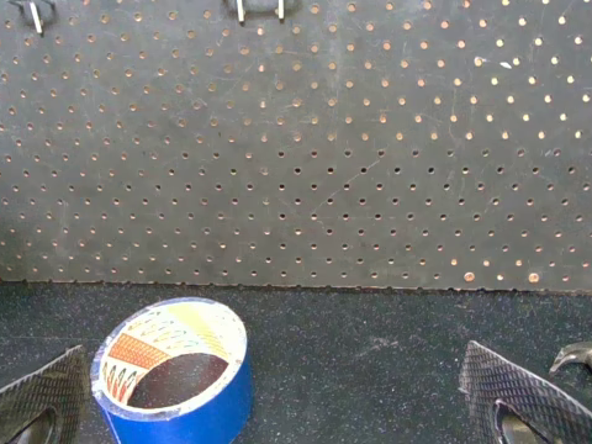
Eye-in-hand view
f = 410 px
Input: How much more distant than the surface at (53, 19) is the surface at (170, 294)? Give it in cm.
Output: Roughly 6.3 centimeters
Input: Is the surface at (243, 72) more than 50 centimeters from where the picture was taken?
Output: No
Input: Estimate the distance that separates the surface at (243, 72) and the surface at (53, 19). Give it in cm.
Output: Roughly 14.8 centimeters
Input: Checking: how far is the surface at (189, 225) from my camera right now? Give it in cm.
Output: Roughly 34.3 centimeters
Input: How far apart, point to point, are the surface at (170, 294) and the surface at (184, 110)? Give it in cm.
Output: Roughly 16.0 centimeters
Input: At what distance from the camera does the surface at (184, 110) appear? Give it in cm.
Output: Roughly 31.1 centimeters
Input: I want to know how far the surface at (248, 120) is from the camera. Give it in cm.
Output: Roughly 31.1 centimeters
